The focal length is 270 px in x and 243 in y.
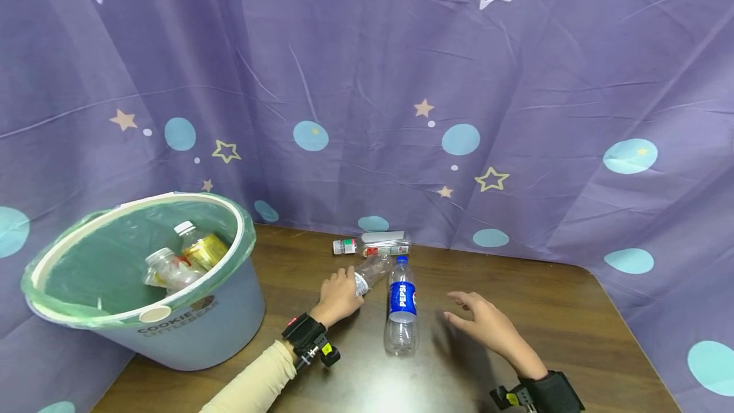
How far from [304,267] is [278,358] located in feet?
0.980

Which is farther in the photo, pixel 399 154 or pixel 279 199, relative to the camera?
pixel 279 199

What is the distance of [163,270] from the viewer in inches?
19.29

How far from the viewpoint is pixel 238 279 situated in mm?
439

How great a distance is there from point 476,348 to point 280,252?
522 millimetres

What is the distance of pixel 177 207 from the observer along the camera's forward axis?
49.2cm

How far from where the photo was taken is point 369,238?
29.84 inches

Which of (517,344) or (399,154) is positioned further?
(399,154)

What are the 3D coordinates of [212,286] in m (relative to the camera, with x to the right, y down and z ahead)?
(-0.202, 0.120, 0.364)

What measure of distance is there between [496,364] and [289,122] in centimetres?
66.3

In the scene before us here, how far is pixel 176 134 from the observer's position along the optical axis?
52.5 centimetres

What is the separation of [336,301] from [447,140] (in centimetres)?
40.5

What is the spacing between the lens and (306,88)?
1.576 ft

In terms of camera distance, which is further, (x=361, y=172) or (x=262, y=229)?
(x=262, y=229)

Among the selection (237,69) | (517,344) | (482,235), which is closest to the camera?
(517,344)

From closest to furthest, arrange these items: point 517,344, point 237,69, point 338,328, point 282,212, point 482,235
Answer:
1. point 517,344
2. point 237,69
3. point 338,328
4. point 482,235
5. point 282,212

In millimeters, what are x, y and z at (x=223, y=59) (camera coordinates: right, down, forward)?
(-245, -289, 477)

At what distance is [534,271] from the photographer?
0.714 m

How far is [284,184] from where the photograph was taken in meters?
0.674

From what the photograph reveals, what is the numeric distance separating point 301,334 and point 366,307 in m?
0.219

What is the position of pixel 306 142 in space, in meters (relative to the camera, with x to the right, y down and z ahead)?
(-0.115, -0.148, 0.559)

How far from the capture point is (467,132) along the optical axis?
525 millimetres

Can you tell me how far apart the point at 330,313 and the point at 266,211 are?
41.2cm
